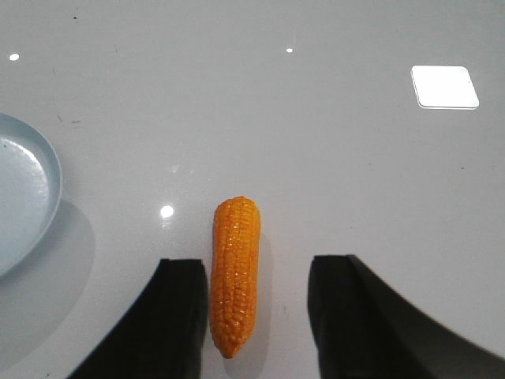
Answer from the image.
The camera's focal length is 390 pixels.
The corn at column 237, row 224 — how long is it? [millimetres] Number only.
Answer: 136
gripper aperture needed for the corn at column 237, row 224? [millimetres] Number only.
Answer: 38
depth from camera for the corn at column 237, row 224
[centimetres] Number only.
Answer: 34.3
